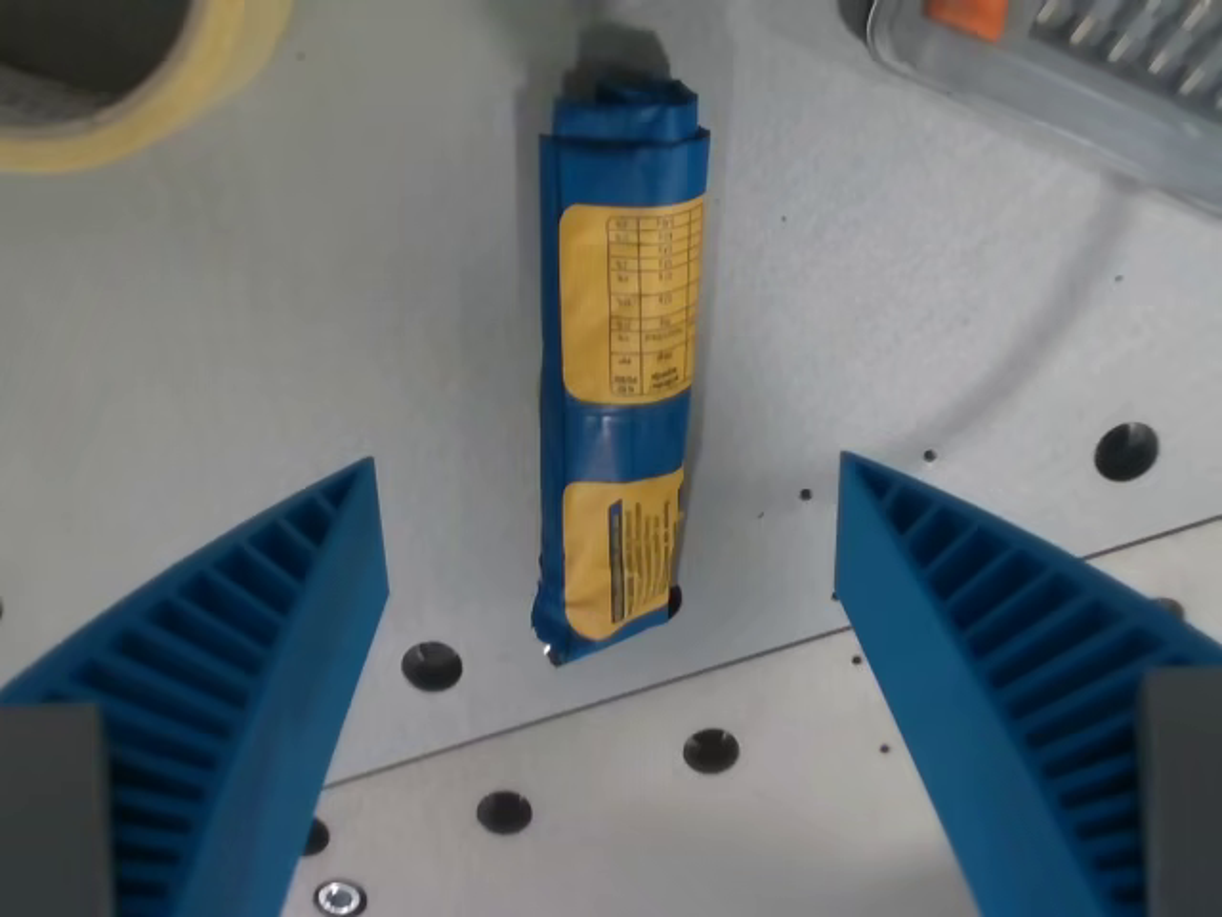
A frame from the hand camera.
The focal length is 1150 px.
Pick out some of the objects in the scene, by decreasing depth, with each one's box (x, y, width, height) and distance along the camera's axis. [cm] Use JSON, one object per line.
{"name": "clear plastic case", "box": [867, 0, 355, 212], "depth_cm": 27.0}
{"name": "blue wrapped snack bar", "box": [533, 80, 177, 583], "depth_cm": 25.6}
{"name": "masking tape roll", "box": [0, 0, 292, 174], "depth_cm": 23.4}

